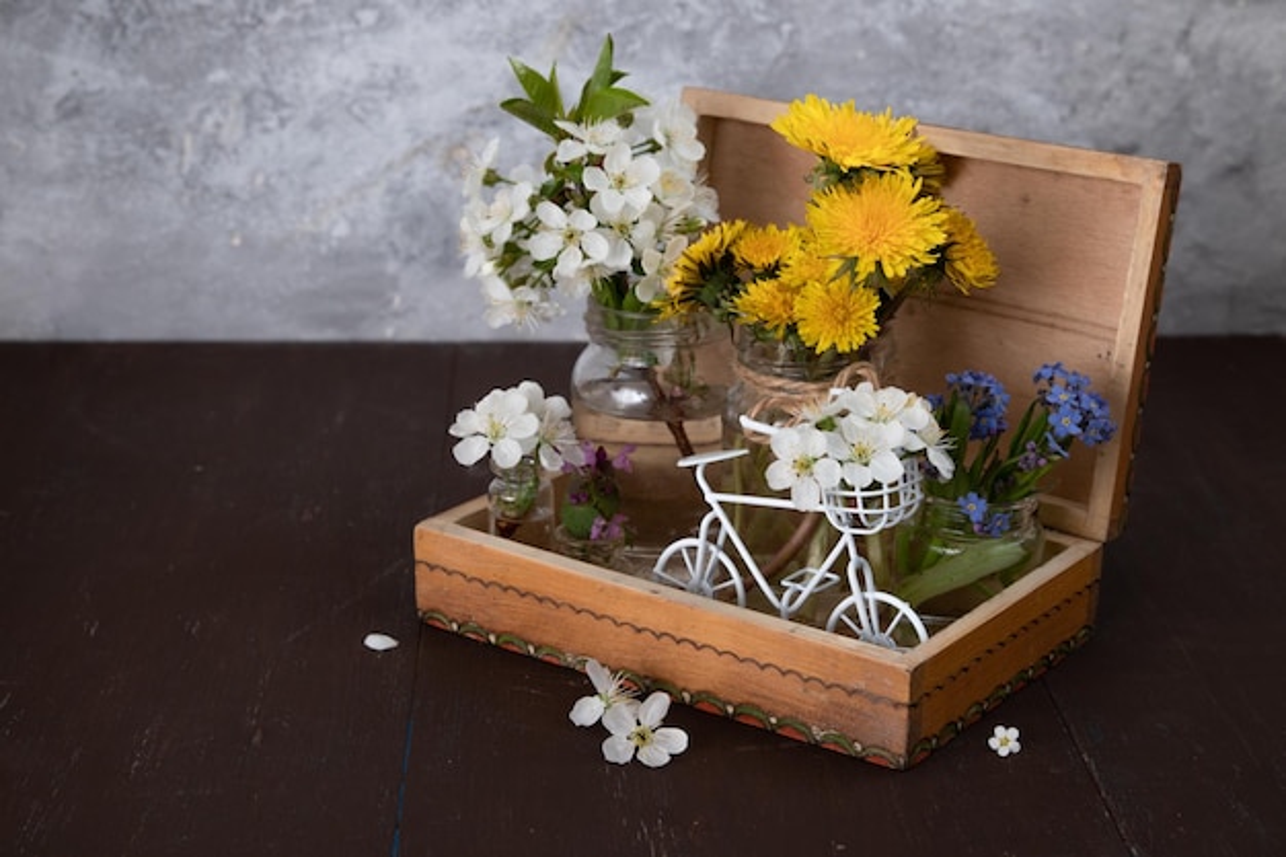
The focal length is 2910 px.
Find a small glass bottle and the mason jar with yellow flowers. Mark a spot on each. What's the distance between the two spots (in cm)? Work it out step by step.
Small glass bottle: pixel (652, 414), depth ≈ 91.5 cm
Mason jar with yellow flowers: pixel (826, 284), depth ≈ 84.0 cm
Offset across the image ≈ 6.2 cm
Depth offset = 91.5 − 84.0 = 7.5 cm
Total distance = √(offset across the image² + depth offset²) = √(6.2² + 7.5²) = 9.7 cm
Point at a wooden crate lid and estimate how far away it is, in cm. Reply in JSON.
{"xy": [1038, 294], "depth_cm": 90.5}
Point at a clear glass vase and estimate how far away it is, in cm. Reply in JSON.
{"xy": [773, 403], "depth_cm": 86.0}
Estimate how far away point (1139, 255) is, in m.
0.870
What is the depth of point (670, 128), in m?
0.888
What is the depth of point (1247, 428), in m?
1.134
